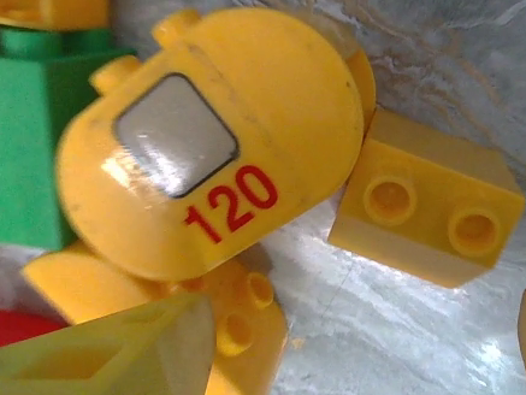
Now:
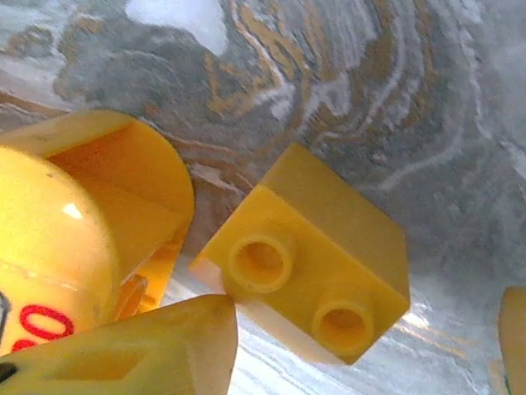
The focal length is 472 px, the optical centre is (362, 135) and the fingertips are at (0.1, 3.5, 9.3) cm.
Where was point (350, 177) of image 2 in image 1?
[468, 11]
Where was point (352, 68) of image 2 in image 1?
out of view
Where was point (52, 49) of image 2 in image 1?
out of view
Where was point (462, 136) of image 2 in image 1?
out of view
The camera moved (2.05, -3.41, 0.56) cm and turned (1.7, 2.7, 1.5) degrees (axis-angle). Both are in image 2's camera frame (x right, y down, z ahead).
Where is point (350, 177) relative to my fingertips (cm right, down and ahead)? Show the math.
Same point in image 1: (468, 11)
Lens distortion: small
Corrected for the turn = (468, 11) rotated by (-1.7, -2.7, -1.5) degrees = (441, 25)
Disparity in y = 25 - 177 = -152 px
Pixels from centre = 25 - 135 = -110 px
Depth = (focal length * move down - pixels from centre * move ahead) / disparity = (472 * (-3.41) - (-110) * 0.56) / (-152) = (-1609.52 - (-61.6)) / (-152) = -1547.92 / (-152) = 10.2 cm
Right of the camera = (x - centre x) * depth / focal length = (350 - 362) * 10.2 / 472 = -0.3 cm
Down from the camera = (y - centre y) * depth / focal length = (177 - 135) * 10.2 / 472 = 0.9 cm
From the fingertips = (right, down, depth) - fingertips = (-0.3, 0.9, 10.2) - (0.1, 3.5, 9.3) = (-0.4, -2.6, 0.9) cm
Is that point where the fingertips would close? no
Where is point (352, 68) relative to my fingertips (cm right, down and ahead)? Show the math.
Same point in image 1: out of view, so can't triangulate
Depth by eye ≈ 9.5 cm
Right of the camera = (x - centre x) * depth / focal length = (352 - 362) * 9.5 / 472 = -0.2 cm
Down from the camera = (y - centre y) * depth / focal length = (68 - 135) * 9.5 / 472 = -1.3 cm
From the fingertips = (right, down, depth) - fingertips = (-0.2, -1.3, 9.5) - (0.1, 3.5, 9.3) = (-0.3, -4.8, 0.2) cm
Is that point where the fingertips would close? no
